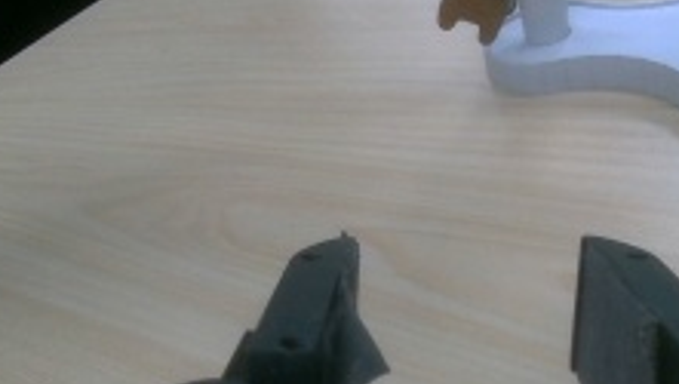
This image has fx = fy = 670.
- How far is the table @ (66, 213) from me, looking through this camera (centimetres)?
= 34.5
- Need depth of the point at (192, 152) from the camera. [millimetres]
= 350
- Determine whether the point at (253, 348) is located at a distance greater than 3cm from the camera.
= Yes.
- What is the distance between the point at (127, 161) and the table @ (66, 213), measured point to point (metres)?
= 0.043
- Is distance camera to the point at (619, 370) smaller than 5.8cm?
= No.
